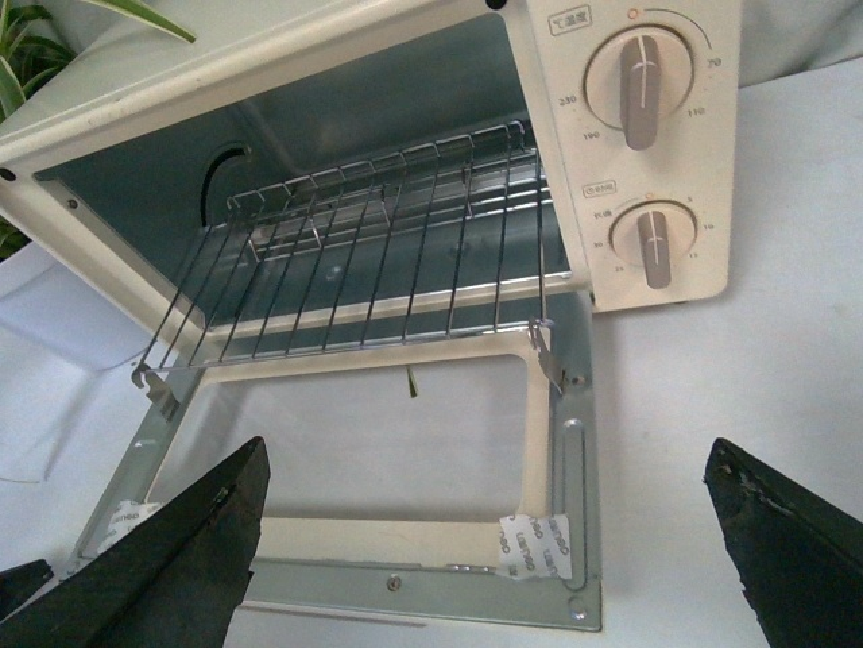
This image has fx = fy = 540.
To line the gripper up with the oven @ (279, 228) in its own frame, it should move 132 millimetres to the left and 76 millimetres down.
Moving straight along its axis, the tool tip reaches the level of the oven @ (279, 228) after 339 millimetres.
